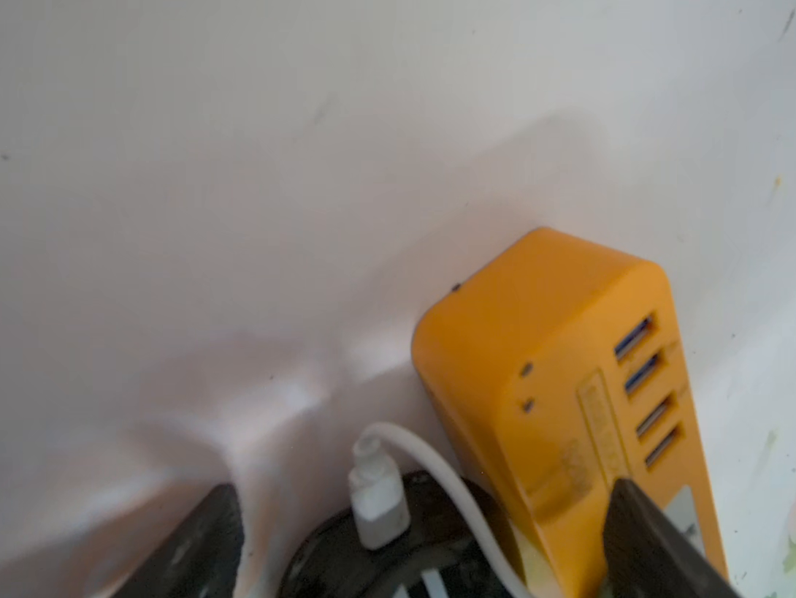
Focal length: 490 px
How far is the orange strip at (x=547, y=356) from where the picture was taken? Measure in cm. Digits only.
9.4
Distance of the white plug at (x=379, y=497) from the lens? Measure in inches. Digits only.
3.9
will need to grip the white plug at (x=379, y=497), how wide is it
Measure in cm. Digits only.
1.1
